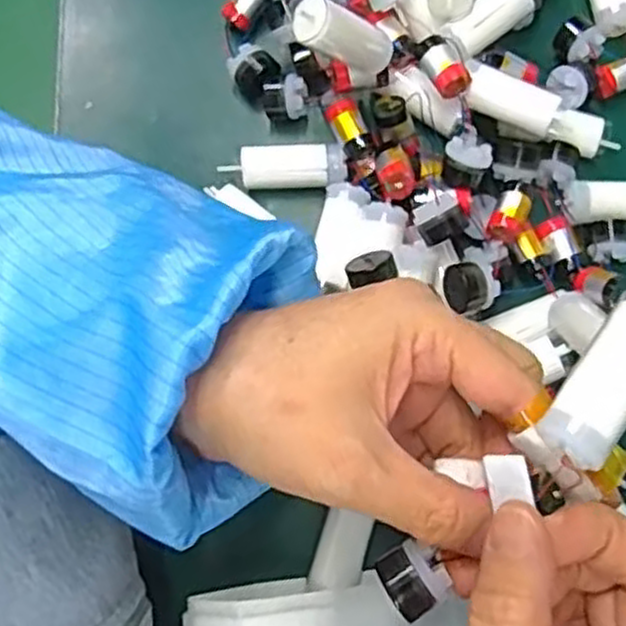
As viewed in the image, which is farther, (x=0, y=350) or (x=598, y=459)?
(x=0, y=350)

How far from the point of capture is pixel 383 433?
0.233 metres

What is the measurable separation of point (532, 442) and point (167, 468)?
0.347 feet

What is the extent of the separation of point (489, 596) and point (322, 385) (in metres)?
0.072

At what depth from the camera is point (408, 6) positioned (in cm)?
35.6

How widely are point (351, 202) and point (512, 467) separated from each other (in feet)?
0.565

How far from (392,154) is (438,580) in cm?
18.7

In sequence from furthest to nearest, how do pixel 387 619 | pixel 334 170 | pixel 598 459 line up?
pixel 334 170 > pixel 387 619 > pixel 598 459

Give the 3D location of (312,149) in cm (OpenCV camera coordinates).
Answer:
(0.0, -7.7, 36.5)

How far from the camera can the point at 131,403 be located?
0.743 ft

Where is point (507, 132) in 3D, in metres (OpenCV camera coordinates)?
(0.094, -0.087, 0.367)

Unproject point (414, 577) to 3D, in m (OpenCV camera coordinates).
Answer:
(0.032, 0.082, 0.246)

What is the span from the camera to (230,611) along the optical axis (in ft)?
1.047

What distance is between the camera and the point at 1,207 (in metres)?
0.270

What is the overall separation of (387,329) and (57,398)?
0.099 m

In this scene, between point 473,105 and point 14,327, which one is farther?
point 473,105

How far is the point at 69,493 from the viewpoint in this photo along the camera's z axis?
285 millimetres

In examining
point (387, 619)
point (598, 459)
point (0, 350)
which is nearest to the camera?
point (598, 459)

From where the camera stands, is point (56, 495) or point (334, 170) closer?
point (56, 495)

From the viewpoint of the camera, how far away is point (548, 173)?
14.07 inches

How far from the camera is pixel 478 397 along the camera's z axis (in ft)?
0.772

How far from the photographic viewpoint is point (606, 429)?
8.46 inches

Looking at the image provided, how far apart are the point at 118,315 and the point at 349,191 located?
0.507ft
